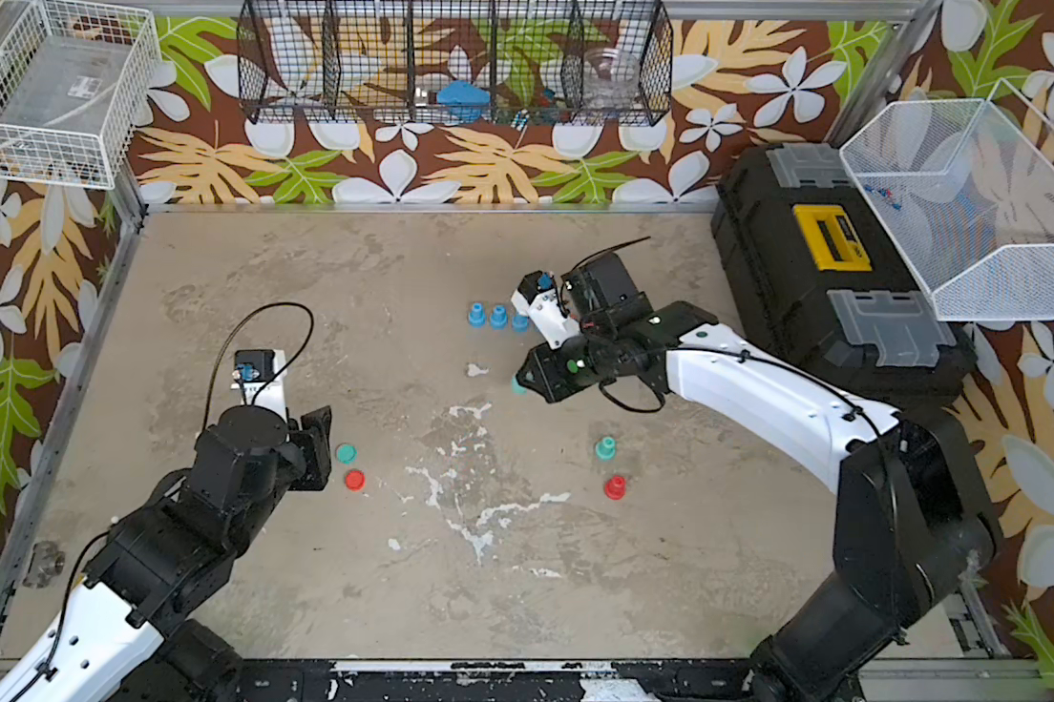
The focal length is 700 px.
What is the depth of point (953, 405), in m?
0.908
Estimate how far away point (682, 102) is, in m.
1.107
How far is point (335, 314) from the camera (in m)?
1.097
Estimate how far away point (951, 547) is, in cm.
47.2
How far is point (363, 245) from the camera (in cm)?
118.4
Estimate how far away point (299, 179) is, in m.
1.230
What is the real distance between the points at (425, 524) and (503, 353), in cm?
28.5
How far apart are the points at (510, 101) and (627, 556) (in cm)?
66.8
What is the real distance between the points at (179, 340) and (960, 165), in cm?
110.3
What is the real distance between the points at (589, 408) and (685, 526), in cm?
19.1
